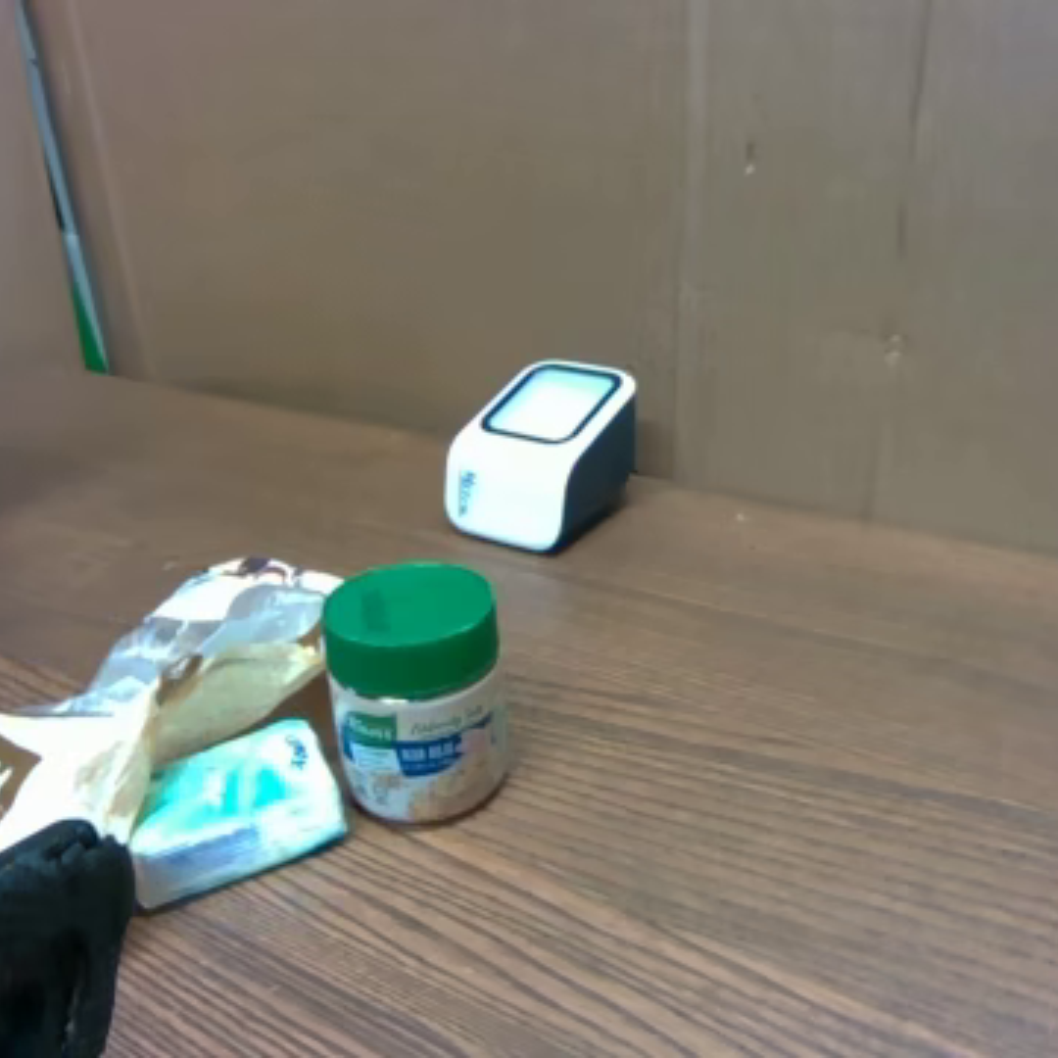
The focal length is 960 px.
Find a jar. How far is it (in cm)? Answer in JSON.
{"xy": [412, 645], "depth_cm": 34.1}
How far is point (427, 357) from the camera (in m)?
0.798
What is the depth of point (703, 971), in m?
0.312
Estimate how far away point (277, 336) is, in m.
0.888
